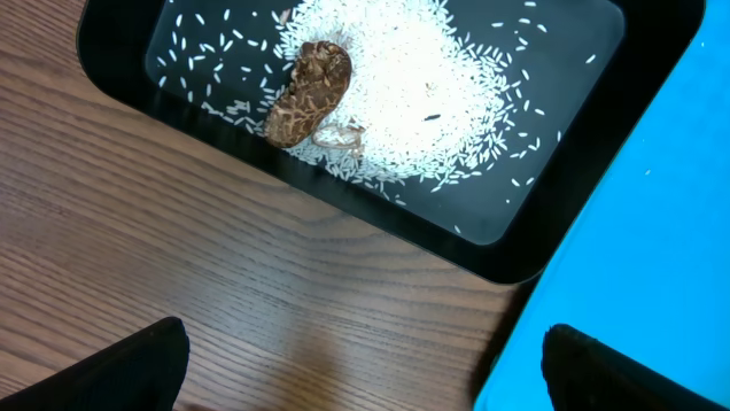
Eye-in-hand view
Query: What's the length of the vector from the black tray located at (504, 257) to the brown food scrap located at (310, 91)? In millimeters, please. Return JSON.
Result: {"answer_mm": 158}
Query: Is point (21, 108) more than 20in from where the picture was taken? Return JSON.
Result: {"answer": false}
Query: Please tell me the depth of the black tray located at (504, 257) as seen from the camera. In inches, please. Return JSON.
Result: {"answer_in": 9.5}
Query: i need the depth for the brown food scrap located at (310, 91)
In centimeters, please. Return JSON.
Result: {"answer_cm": 19.9}
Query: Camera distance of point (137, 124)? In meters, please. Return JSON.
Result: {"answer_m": 0.228}
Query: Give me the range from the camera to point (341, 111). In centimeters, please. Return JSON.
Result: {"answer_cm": 22.3}
